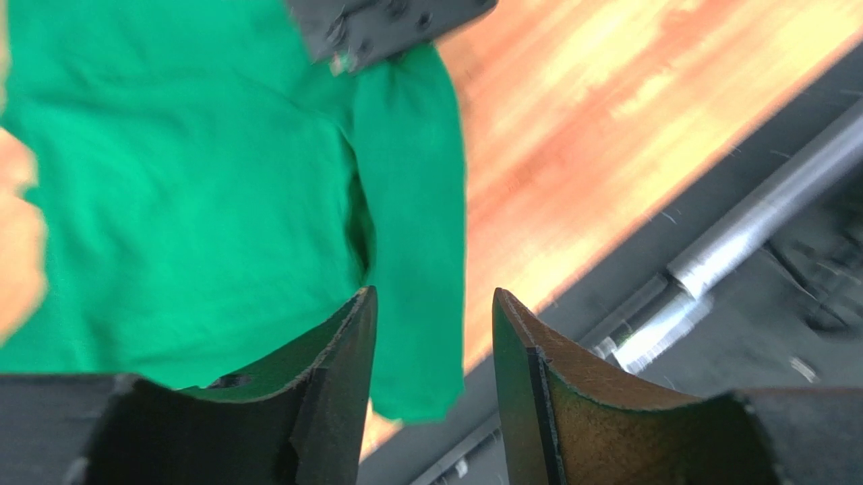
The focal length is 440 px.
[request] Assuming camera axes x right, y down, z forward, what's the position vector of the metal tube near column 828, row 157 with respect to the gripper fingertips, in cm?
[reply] (22.3, -7.0, 9.7)
